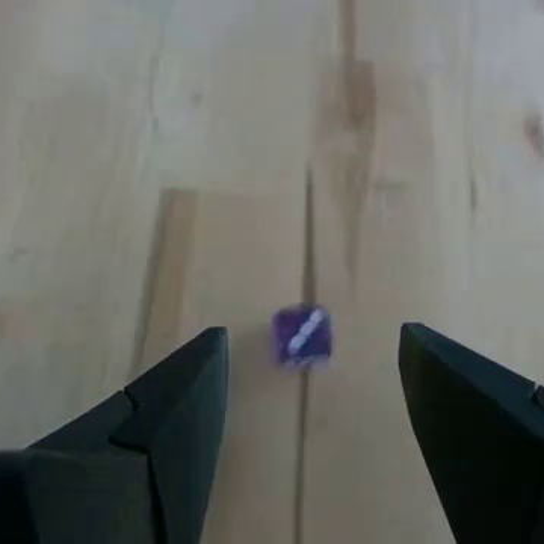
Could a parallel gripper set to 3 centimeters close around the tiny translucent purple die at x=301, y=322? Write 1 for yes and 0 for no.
1
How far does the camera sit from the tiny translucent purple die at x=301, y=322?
12.5 centimeters.
